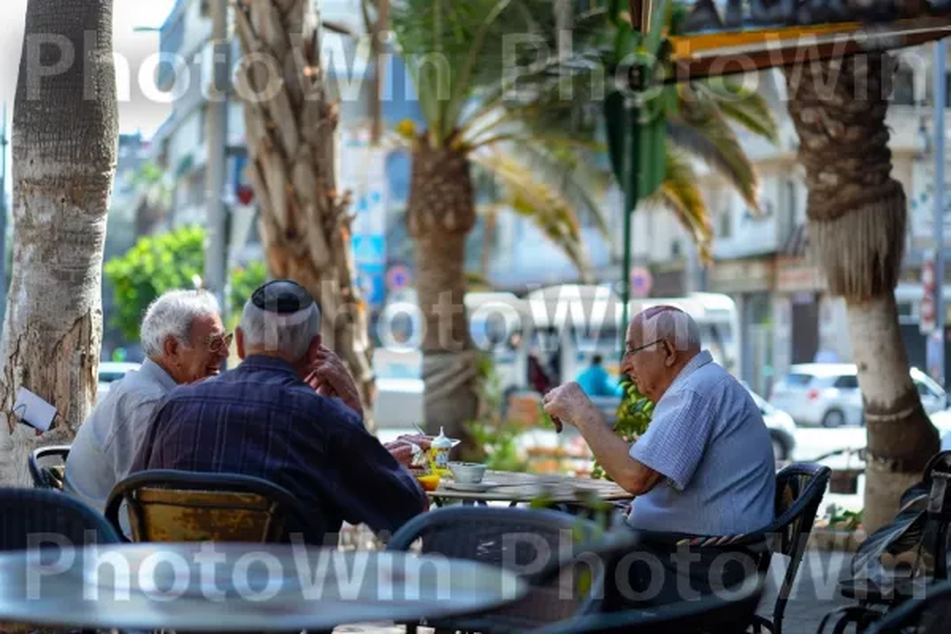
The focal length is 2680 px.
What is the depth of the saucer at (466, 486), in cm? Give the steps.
Edge pixels: (440, 484), (497, 487)
Real size ≈ 20.6 cm
Apparent size = √((497 - 440)² + (487 - 484)²) = 57 px
Distance = focal length × real size / apparent size = 2680 × 20.6 / 57 = 968.6 cm
